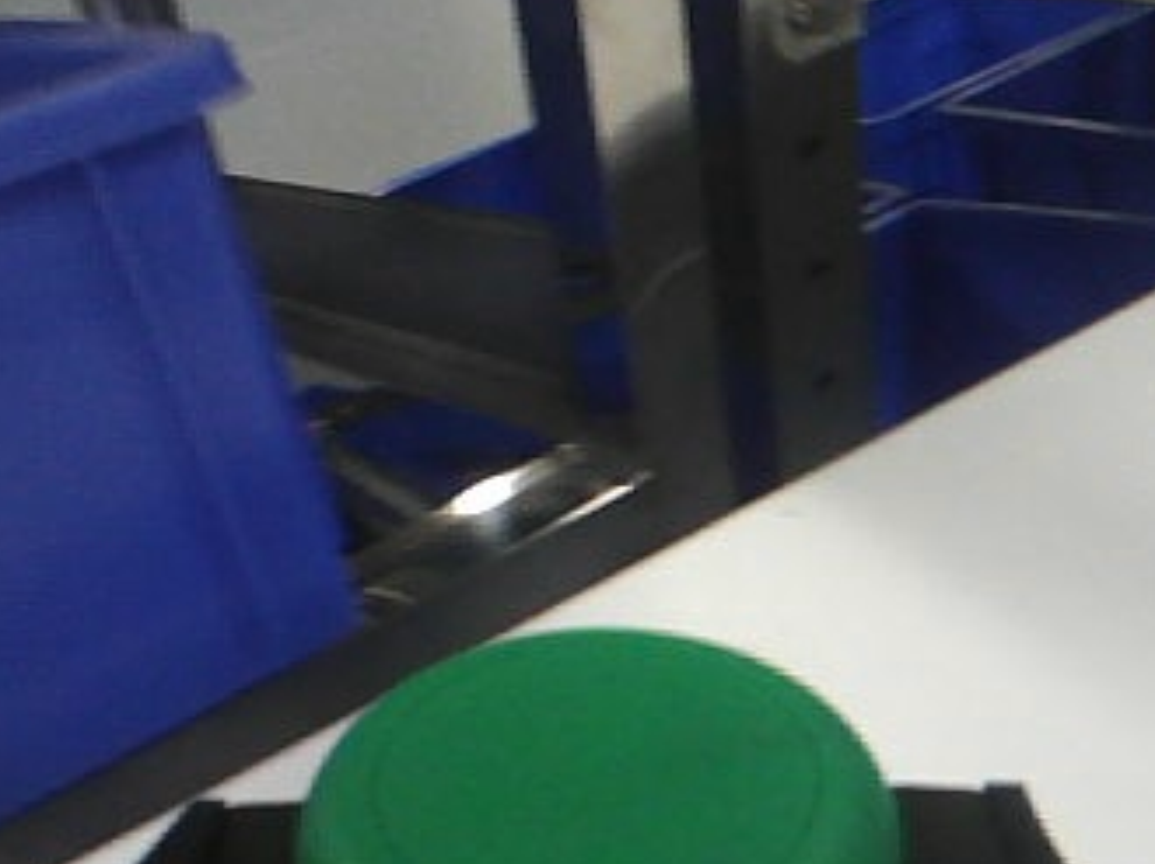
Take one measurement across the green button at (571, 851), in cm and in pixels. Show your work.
Real size: about 3.8 cm
Endpoints: (299, 851), (901, 851)
Size in the image = 901 - 299 = 602 px
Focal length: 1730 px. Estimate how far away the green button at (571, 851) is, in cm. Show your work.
Depth = focal length * real size / size in the image = 1730 * 3.8 / 602 = 10.9 cm
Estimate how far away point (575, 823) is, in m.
0.109
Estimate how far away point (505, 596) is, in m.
0.552
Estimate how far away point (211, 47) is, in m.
0.442
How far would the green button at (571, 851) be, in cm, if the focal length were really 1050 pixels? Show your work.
Depth = focal length * real size / size in the image = 1050 * 3.8 / 602 = 6.6 cm
